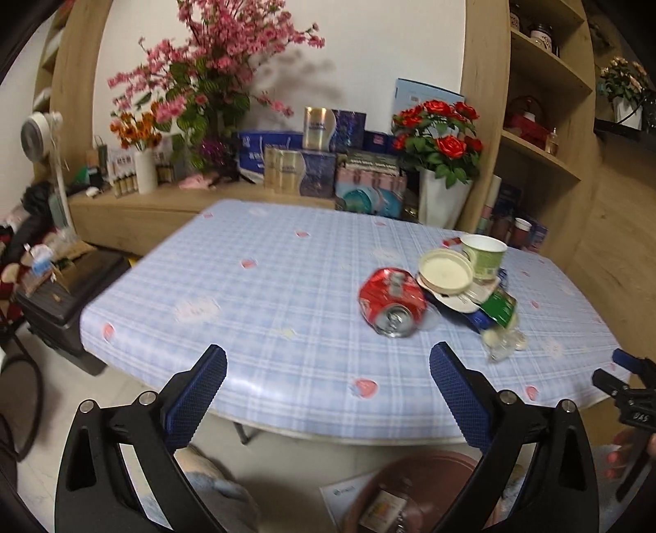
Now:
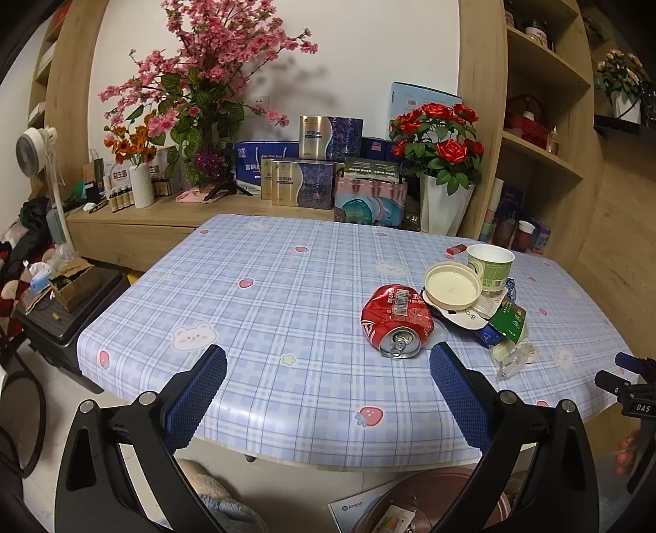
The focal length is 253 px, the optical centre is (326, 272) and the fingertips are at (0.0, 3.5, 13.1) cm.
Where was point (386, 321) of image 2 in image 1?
[382, 300]
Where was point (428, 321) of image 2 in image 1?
[422, 303]
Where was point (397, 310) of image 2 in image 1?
[392, 292]
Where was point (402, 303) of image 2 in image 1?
[397, 285]
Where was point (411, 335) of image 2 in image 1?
[405, 315]
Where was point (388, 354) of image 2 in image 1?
[383, 331]
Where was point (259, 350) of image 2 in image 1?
[260, 324]
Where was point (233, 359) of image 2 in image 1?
[235, 332]
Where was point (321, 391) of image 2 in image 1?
[318, 363]
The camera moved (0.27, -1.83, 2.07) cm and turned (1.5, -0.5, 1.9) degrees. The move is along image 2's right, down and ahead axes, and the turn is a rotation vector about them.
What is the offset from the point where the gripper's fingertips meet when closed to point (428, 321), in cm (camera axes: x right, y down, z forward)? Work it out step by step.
Match in image 1: (422, 303)
Lens distortion: too large to triangulate
Depth ≈ 32.2 cm
Right of the camera ≈ 14.0 cm
Down from the camera ≈ 6.7 cm
From the fingertips = (right, down, depth) − fingertips = (14.0, 6.7, 32.2) − (0.0, 3.5, 13.1) = (14.0, 3.2, 19.1) cm
Between the fingers? no
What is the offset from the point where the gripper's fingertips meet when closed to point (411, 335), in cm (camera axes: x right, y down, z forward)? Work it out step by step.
Match in image 1: (405, 315)
Lens distortion: too large to triangulate
Depth ≈ 28.8 cm
Right of the camera ≈ 10.3 cm
Down from the camera ≈ 7.7 cm
From the fingertips = (right, down, depth) − fingertips = (10.3, 7.7, 28.8) − (0.0, 3.5, 13.1) = (10.3, 4.2, 15.7) cm
Between the fingers? no
